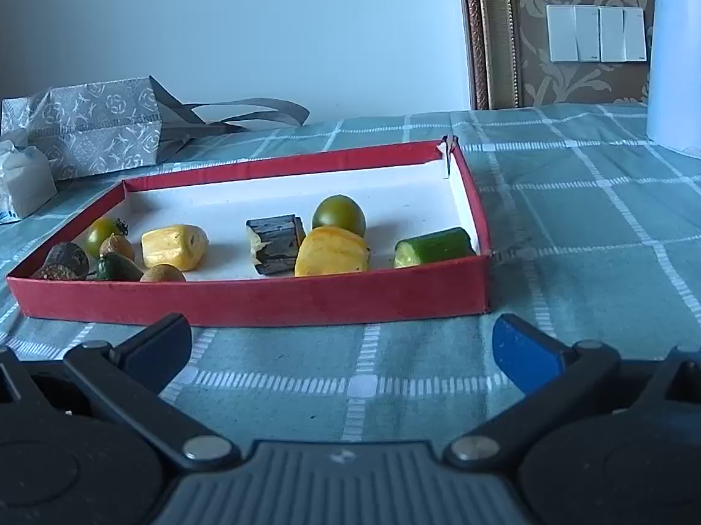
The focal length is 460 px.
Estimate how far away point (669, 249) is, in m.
0.239
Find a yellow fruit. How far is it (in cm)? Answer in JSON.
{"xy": [328, 251], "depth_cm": 25.8}
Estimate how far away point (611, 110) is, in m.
0.524
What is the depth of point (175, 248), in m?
0.293
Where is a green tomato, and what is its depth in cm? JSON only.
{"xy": [339, 210], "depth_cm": 29.3}
